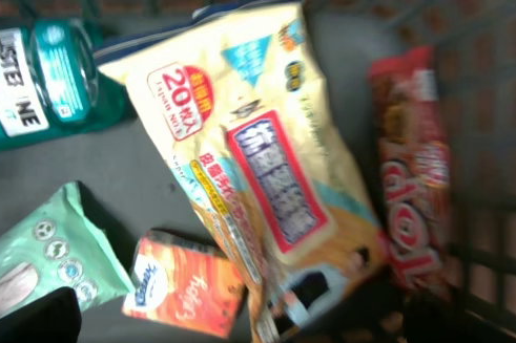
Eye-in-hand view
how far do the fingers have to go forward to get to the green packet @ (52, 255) 9.6 centimeters
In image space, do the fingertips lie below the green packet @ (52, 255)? Yes
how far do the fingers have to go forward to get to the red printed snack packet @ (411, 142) 14.5 centimeters
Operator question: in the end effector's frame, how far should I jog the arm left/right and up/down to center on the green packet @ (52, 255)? Left by 11.3 centimeters, then down by 5.4 centimeters
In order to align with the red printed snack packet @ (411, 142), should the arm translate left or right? Right
